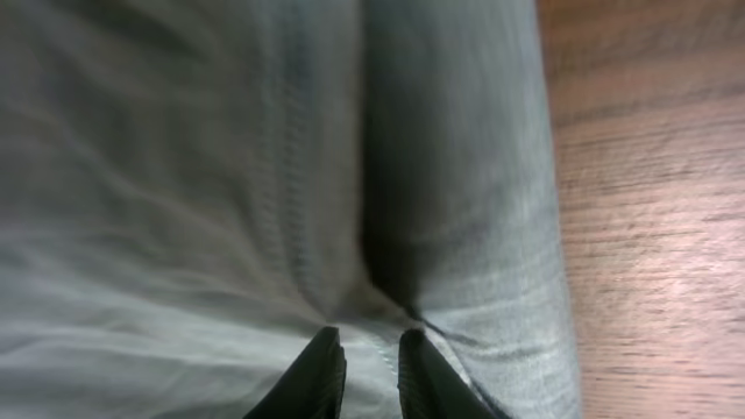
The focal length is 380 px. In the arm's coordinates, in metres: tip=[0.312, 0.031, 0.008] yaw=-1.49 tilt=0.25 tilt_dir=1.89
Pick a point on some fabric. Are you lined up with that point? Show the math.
Fabric: at (277, 164)
Where the gripper would land: (379, 313)
Error right in the picture ≈ -0.028 m
Error up in the picture ≈ 0.040 m
Picture right, in the arm's axes = (cos(yaw), sin(yaw)) = (cos(-1.49), sin(-1.49)) = (0.081, -0.997)
Picture up, in the arm's axes = (-sin(yaw), cos(yaw)) = (0.997, 0.081)
Move = error right × picture right + error up × picture up = -0.028 × (0.081, -0.997) + 0.040 × (0.997, 0.081) = (0.038, 0.031) m
Goal = tip + move = (0.312, 0.031) + (0.038, 0.031) = (0.350, 0.062) m
Distance to move = √(0.038² + 0.031²) = 0.049 m
Lined up (within 0.02 m)? 0.049 ≥ 0.02, so no
